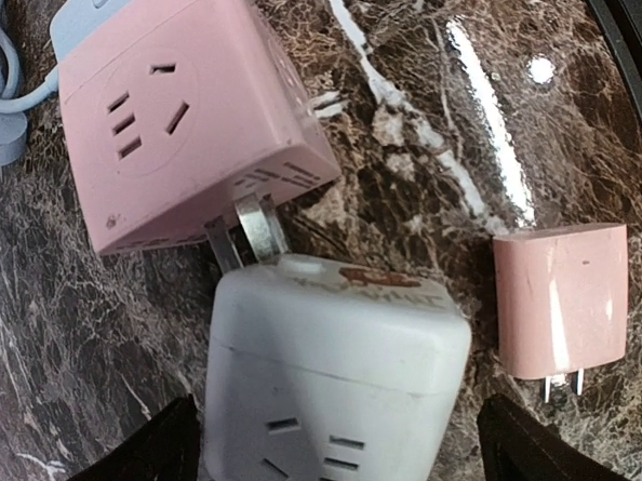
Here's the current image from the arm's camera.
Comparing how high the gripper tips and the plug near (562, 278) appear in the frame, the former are lower.
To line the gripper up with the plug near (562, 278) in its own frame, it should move 6.0 centimeters to the right and 3.8 centimeters up.
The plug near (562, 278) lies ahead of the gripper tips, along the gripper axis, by 1.3 centimeters.
